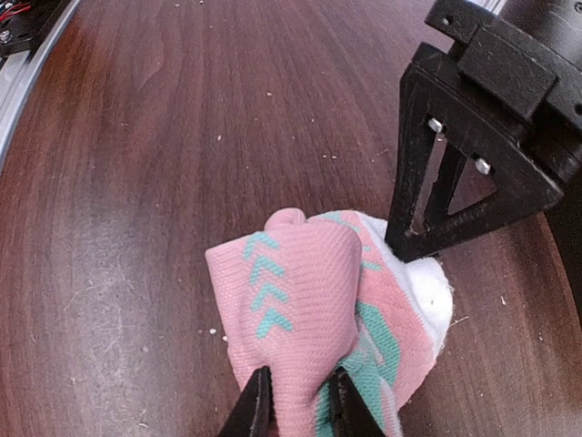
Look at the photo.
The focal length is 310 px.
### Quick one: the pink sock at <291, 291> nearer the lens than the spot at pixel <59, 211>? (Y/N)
Y

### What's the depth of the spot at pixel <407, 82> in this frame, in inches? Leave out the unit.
4

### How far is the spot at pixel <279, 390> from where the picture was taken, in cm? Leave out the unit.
8

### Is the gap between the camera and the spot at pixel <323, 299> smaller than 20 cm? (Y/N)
Y

